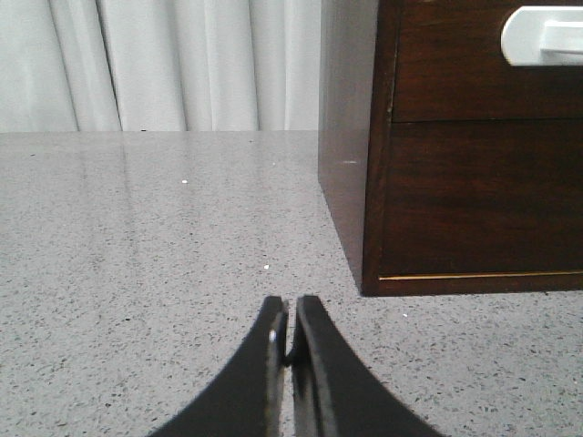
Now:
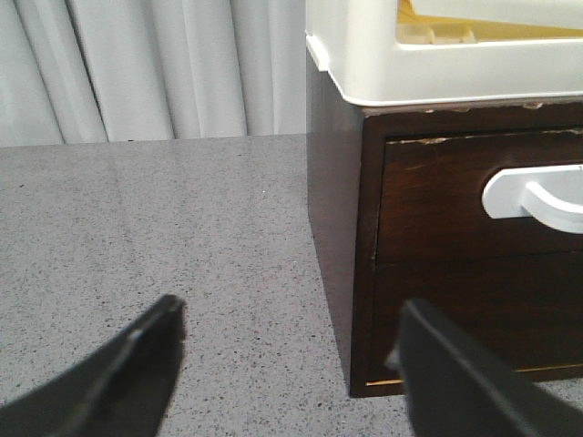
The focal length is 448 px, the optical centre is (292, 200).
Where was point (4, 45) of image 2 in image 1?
[31, 30]
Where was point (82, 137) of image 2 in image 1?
[97, 126]
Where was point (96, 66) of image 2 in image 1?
[117, 54]
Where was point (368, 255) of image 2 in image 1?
[385, 107]
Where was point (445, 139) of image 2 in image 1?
out of view
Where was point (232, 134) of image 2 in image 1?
[244, 128]
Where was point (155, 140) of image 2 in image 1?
[168, 131]
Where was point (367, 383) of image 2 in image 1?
[380, 277]
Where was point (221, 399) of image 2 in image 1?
[224, 295]
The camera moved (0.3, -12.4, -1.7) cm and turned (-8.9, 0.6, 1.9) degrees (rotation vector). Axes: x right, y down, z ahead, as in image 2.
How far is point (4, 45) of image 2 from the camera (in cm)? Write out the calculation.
Match in image 1: (31, 30)
Lens distortion: small
Without the rotation = (31, 30) rotated by (8.9, -0.6, -1.9) degrees = (-2, -47)
Parallax in y = -47 - 45 = -92 px
Pixels from centre = -47 - 200 = -247 px
Depth = (focal length · move down - pixels from centre · move ahead) / parallax = (448 · (-12.4) - (-247) · (-1.7)) / (-92) = (-5555.2 - 419.9) / (-92) = -5975.1 / (-92) = 64.9 cm
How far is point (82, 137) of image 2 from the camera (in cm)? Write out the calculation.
Match in image 1: (97, 126)
Lens distortion: small
Without the rotation = (97, 126) rotated by (8.9, -0.6, -1.9) degrees = (80, 58)
Parallax in y = 58 - 137 = -79 px
Pixels from centre = 58 - 200 = -142 px
Depth = (focal length · move down - pixels from centre · move ahead) / parallax = (448 · (-12.4) - (-142) · (-1.7)) / (-79) = (-5555.2 - 241.4) / (-79) = -5796.6 / (-79) = 73.4 cm
